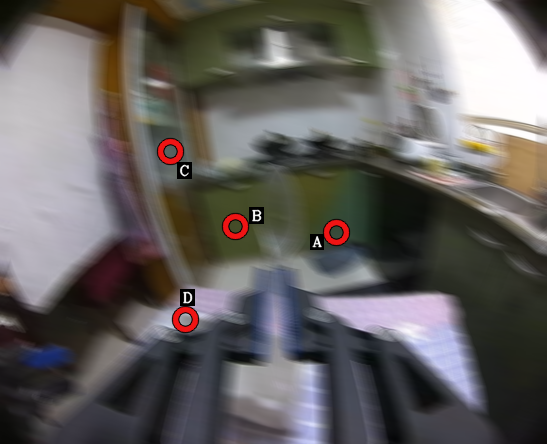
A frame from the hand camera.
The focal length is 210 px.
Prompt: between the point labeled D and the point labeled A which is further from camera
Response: From the camera's viewpoint, the farther of the point labeled D and the point labeled A is the point labeled A.

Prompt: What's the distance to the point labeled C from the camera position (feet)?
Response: In camera coordinates, the point labeled C has a depth of 4.2 ft.

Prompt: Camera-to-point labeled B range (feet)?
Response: As far as I can tell, the point labeled B is 5.6 ft from the camera.

